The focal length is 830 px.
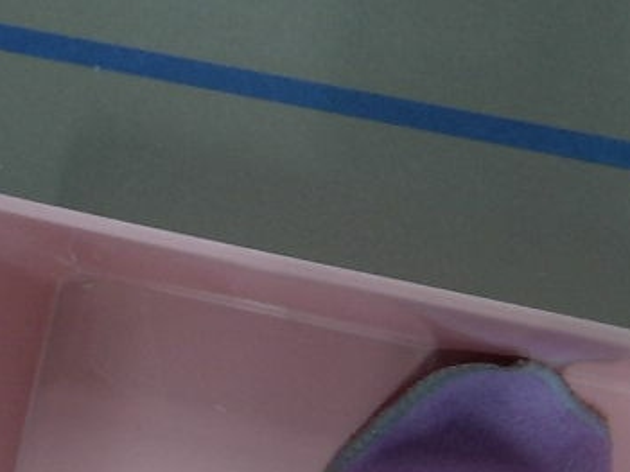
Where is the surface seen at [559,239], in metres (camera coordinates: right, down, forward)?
(0.091, 0.002, 0.325)

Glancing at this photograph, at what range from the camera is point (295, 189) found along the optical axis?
320 millimetres

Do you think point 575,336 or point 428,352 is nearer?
point 575,336

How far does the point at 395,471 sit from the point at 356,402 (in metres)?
0.029

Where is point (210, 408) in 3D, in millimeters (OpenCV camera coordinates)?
(-39, 64, 304)

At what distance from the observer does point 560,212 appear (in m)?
0.326

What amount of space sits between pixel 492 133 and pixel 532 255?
4.9 cm

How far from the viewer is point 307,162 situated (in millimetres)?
321

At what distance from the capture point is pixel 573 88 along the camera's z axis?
0.332 m

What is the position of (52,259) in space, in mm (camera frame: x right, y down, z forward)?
(-89, 8, 275)

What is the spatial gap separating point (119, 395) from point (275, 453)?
0.204ft

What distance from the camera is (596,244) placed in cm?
32.6

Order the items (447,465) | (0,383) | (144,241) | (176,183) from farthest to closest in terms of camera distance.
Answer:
(176,183) > (447,465) > (0,383) > (144,241)

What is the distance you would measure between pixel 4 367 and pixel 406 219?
0.513ft

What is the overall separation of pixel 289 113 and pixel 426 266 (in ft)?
0.256

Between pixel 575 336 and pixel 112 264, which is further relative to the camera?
pixel 112 264

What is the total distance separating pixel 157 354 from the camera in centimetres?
30.4

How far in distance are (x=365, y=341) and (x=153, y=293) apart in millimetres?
81

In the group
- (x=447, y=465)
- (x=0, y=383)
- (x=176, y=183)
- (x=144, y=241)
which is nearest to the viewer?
(x=144, y=241)

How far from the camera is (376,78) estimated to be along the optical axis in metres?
0.327

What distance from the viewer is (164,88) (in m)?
0.320

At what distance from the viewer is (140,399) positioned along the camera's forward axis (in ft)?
0.990

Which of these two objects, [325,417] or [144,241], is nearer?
[144,241]
